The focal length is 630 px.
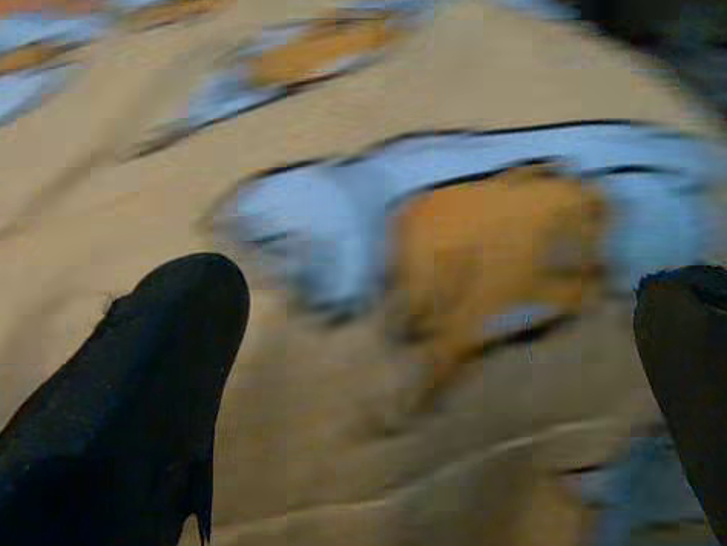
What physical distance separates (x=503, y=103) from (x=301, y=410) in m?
0.213

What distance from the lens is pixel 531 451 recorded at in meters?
0.312

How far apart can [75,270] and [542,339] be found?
9.18 inches

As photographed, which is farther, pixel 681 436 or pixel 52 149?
pixel 52 149

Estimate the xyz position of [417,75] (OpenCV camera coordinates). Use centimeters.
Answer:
(3.6, -12.8, 40.0)

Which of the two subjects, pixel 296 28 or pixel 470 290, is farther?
pixel 296 28

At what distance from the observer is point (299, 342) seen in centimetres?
29.1

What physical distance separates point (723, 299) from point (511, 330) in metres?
0.217

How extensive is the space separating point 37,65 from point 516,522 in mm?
484

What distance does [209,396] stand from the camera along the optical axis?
8.7cm

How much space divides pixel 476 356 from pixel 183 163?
8.10 inches

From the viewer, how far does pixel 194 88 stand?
1.437ft

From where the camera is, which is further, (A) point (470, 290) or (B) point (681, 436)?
(A) point (470, 290)

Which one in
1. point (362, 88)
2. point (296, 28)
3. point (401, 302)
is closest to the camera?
point (401, 302)

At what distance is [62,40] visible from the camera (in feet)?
1.759

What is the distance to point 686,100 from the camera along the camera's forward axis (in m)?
0.353

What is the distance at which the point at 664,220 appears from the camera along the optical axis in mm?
301

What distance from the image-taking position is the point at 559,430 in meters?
0.309

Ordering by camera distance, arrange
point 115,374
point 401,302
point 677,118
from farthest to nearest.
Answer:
point 677,118 > point 401,302 > point 115,374

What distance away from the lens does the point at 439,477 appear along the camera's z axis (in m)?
0.304

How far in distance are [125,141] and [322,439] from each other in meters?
0.234

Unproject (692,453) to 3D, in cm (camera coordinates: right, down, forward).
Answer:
(4.5, 2.5, 8.4)

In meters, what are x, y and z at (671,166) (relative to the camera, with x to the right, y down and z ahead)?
(0.158, -0.054, 0.311)
